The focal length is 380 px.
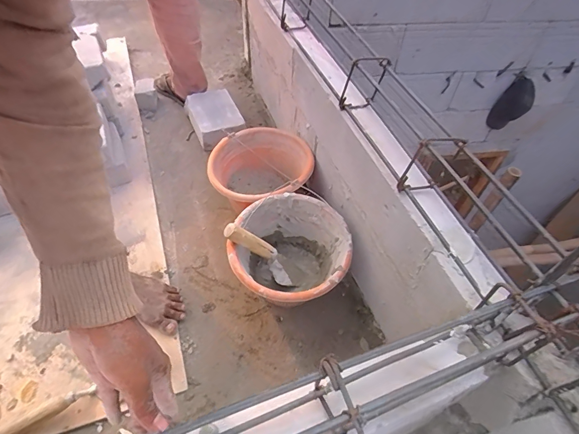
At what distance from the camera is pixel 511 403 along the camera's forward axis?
0.48 m

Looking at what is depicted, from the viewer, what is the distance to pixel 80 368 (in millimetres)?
769

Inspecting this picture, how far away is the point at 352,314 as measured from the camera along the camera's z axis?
33.12 inches

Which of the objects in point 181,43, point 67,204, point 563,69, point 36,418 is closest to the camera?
point 67,204

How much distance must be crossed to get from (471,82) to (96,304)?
1662mm

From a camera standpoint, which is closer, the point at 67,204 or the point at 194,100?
the point at 67,204

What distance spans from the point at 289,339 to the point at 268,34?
81.1cm

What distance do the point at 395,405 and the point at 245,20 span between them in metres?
1.21

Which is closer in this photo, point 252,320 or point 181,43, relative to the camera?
point 252,320

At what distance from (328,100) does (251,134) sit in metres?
0.30

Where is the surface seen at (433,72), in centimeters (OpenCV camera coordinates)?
(57.8, -58.2, 151.1)

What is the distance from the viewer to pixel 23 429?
2.286 ft

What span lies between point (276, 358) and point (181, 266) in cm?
32.3

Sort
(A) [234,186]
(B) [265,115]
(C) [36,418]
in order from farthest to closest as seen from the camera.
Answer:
(B) [265,115] → (A) [234,186] → (C) [36,418]

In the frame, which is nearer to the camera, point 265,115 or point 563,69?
point 265,115

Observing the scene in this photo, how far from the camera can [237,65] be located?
1.48m

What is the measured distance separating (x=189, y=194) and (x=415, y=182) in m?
0.65

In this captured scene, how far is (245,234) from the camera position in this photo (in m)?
0.75

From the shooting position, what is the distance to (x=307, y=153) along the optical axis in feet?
3.15

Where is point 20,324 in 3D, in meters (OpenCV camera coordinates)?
(-0.582, 0.233, 0.822)

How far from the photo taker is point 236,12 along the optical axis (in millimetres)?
1658

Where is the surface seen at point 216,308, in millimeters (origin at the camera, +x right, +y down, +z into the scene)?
(-167, 210, 866)

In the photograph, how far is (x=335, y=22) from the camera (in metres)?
0.83
